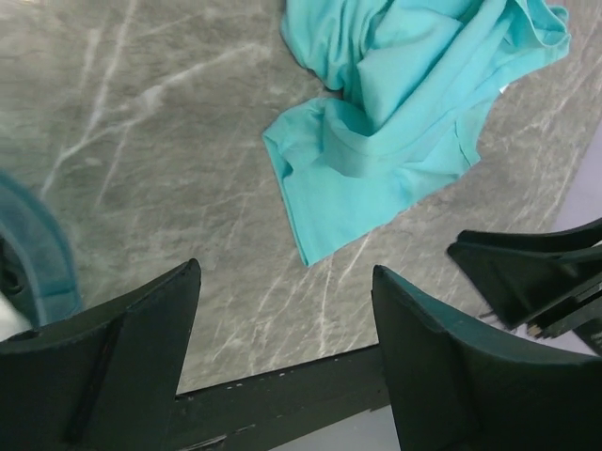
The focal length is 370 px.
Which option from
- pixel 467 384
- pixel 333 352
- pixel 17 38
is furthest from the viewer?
pixel 333 352

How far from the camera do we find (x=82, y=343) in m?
0.07

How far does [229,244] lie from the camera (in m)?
0.31

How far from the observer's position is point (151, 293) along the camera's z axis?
0.11m

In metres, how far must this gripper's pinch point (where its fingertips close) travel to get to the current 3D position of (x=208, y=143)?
0.16

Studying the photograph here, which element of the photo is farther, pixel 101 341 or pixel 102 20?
pixel 102 20

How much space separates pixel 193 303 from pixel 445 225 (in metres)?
0.41

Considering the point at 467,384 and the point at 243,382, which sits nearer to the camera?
the point at 467,384

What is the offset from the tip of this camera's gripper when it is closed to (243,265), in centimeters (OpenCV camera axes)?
(-4.4, 1.6, 17.9)

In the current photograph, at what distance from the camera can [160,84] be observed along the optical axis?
0.24 metres

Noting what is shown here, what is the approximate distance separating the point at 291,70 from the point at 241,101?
4.7cm

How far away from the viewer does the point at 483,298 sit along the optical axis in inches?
11.77

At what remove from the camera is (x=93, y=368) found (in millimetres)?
75

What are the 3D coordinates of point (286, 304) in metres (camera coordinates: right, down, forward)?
(-0.013, 0.078, 0.375)

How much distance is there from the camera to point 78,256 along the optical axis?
251mm

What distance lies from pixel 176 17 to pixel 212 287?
204mm

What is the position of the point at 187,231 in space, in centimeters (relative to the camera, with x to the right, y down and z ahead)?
(-8.7, 0.3, 28.7)

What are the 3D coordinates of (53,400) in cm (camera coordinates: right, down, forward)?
(-4.3, 3.0, 6.3)

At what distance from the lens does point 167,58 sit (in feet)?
0.77

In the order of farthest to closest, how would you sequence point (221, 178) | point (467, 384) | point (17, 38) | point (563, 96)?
point (563, 96) > point (221, 178) > point (17, 38) > point (467, 384)

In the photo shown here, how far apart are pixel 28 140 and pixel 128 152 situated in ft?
0.18

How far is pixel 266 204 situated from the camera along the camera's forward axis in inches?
12.46

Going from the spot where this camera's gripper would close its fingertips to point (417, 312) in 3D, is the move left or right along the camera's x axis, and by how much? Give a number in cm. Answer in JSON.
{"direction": "right", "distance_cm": 3.6}

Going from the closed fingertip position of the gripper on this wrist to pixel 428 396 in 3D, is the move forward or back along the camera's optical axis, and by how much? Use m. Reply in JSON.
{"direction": "back", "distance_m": 0.064}

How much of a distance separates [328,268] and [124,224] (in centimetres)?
20.6

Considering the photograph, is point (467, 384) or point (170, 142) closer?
point (467, 384)

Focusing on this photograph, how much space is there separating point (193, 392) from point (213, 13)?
1.062 feet
